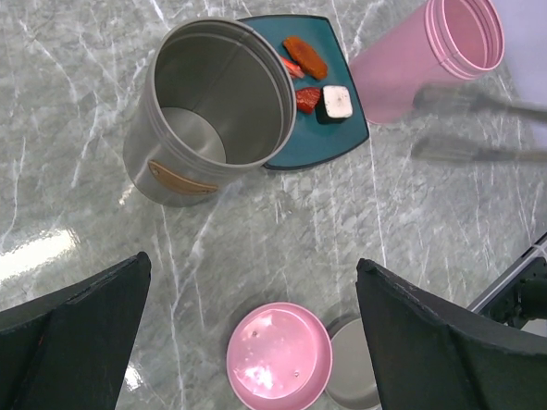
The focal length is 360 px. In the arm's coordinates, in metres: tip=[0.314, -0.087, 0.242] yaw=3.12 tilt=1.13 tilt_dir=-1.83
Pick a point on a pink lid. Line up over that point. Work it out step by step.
Pink lid: at (279, 360)
Where the gripper would land: (156, 280)
Offset right in the picture ≈ 0.133 m
Offset up in the picture ≈ -0.081 m
Picture right, in the arm's axes = (cos(yaw), sin(yaw)) = (cos(3.12), sin(3.12)) = (-1.000, 0.022)
Picture up, in the arm's axes = (-sin(yaw), cos(yaw)) = (-0.022, -1.000)
Move = offset right × picture right + offset up × picture up = 0.133 × (-1.000, 0.022) + (-0.081) × (-0.022, -1.000) = (-0.131, 0.084) m
Target = tip + move = (0.314, -0.087) + (-0.131, 0.084) = (0.183, -0.003) m
Length of the move = √((-0.131)² + 0.084²) = 0.156 m
Lined up already (within 0.02 m)? 0.156 ≥ 0.02, so no
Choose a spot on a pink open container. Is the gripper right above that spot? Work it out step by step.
Pink open container: at (425, 58)
Where the gripper would land: (156, 280)
Offset right in the picture ≈ 0.263 m
Offset up in the picture ≈ 0.255 m
Picture right, in the arm's axes = (cos(yaw), sin(yaw)) = (cos(3.12), sin(3.12)) = (-1.000, 0.022)
Picture up, in the arm's axes = (-sin(yaw), cos(yaw)) = (-0.022, -1.000)
Move = offset right × picture right + offset up × picture up = 0.263 × (-1.000, 0.022) + 0.255 × (-0.022, -1.000) = (-0.269, -0.249) m
Target = tip + move = (0.314, -0.087) + (-0.269, -0.249) = (0.045, -0.336) m
Length of the move = √((-0.269)² + (-0.249)²) = 0.367 m
Lined up (within 0.02 m)? 0.367 ≥ 0.02, so no
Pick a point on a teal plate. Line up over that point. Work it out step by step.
Teal plate: at (337, 137)
Where the gripper would land: (156, 280)
Offset right in the picture ≈ 0.207 m
Offset up in the picture ≈ 0.184 m
Picture right, in the arm's axes = (cos(yaw), sin(yaw)) = (cos(3.12), sin(3.12)) = (-1.000, 0.022)
Picture up, in the arm's axes = (-sin(yaw), cos(yaw)) = (-0.022, -1.000)
Move = offset right × picture right + offset up × picture up = 0.207 × (-1.000, 0.022) + 0.184 × (-0.022, -1.000) = (-0.211, -0.179) m
Target = tip + move = (0.314, -0.087) + (-0.211, -0.179) = (0.103, -0.266) m
Length of the move = √((-0.211)² + (-0.179)²) = 0.277 m
Lined up already (within 0.02 m)? 0.277 ≥ 0.02, so no
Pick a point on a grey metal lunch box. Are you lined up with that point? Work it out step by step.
Grey metal lunch box: at (214, 104)
Where the gripper would land: (156, 280)
Offset right in the picture ≈ 0.034 m
Offset up in the picture ≈ 0.169 m
Picture right, in the arm's axes = (cos(yaw), sin(yaw)) = (cos(3.12), sin(3.12)) = (-1.000, 0.022)
Picture up, in the arm's axes = (-sin(yaw), cos(yaw)) = (-0.022, -1.000)
Move = offset right × picture right + offset up × picture up = 0.034 × (-1.000, 0.022) + 0.169 × (-0.022, -1.000) = (-0.038, -0.168) m
Target = tip + move = (0.314, -0.087) + (-0.038, -0.168) = (0.276, -0.255) m
Length of the move = √((-0.038)² + (-0.168)²) = 0.172 m
Lined up (within 0.02 m)? 0.172 ≥ 0.02, so no
